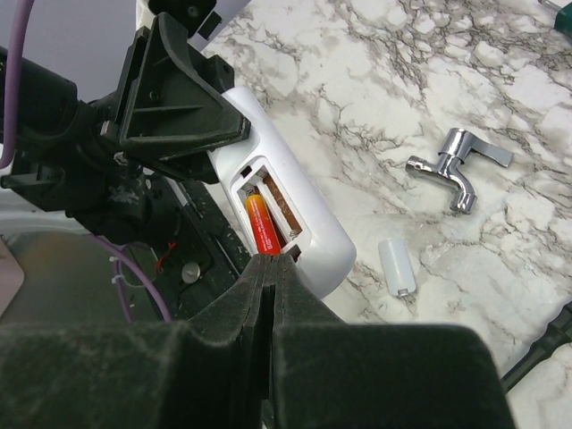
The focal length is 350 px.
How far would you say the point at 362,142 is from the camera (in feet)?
1.407

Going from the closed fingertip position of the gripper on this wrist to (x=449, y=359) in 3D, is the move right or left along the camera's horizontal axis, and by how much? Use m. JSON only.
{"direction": "right", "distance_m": 0.021}

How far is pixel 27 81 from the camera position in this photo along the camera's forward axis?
0.786ft

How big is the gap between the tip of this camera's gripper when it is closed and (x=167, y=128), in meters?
0.121

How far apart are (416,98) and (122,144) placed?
0.340m

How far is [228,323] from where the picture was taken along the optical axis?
76 mm

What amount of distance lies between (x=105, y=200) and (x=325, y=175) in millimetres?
255

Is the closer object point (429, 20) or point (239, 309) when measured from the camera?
point (239, 309)

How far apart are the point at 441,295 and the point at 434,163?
14.3 cm

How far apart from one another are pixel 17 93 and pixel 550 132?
458 millimetres

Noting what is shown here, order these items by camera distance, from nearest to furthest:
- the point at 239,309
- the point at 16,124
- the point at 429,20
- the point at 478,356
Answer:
1. the point at 478,356
2. the point at 239,309
3. the point at 16,124
4. the point at 429,20

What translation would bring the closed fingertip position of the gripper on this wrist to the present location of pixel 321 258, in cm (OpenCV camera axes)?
(2.0, -0.1, 0.2)

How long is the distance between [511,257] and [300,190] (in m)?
0.266

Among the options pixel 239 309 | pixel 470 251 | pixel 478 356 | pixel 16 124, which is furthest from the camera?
pixel 470 251

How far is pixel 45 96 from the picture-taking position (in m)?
0.250

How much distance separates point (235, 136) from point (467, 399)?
0.172 metres

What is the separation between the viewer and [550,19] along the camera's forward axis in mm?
380

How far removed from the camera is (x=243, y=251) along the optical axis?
0.460m

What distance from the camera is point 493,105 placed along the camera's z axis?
37.7cm

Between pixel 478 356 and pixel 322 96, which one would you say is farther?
pixel 322 96

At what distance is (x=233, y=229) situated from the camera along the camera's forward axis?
0.469 meters

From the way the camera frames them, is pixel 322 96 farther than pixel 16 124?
Yes

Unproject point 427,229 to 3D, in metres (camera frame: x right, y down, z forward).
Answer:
(0.146, 0.013, 0.368)

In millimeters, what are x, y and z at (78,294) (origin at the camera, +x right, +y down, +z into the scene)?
(-336, 125, 555)

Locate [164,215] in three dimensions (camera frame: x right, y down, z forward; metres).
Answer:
(-0.167, -0.001, 0.469)

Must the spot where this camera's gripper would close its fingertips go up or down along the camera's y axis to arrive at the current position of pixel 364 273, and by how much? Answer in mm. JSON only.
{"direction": "down", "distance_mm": 42}

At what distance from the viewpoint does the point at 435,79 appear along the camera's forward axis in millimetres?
414
